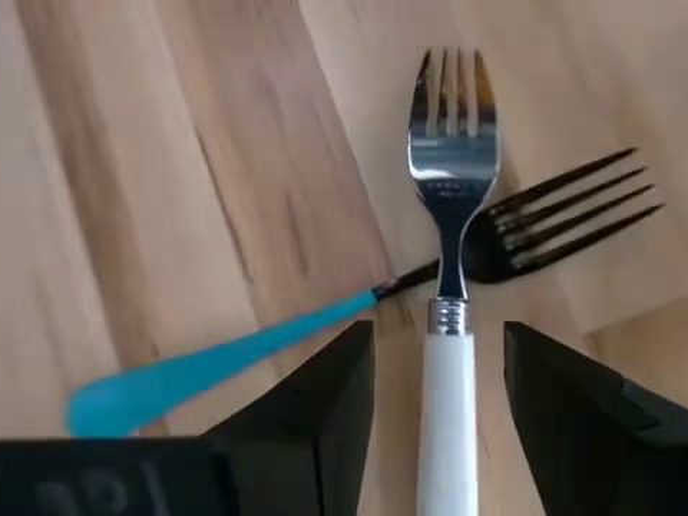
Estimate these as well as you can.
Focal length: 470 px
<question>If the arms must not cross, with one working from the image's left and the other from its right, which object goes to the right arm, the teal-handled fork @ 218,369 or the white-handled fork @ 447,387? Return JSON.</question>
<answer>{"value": "the white-handled fork"}</answer>
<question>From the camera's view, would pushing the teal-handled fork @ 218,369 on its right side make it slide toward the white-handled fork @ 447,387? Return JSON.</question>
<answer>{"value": "no"}</answer>
